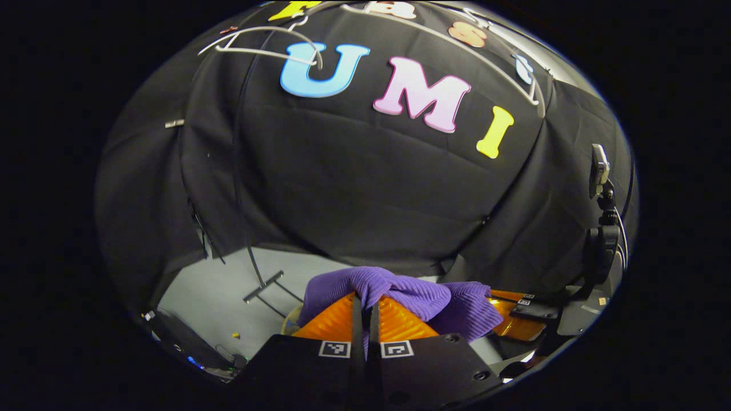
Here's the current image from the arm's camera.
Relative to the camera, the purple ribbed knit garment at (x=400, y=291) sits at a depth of 13 centimetres.
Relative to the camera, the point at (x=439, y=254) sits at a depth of 103 centimetres.
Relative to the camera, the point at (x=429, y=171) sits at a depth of 73 centimetres.
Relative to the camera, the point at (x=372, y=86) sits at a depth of 52 centimetres.
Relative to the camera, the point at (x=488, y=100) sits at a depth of 54 centimetres.
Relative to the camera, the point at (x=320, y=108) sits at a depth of 57 centimetres.
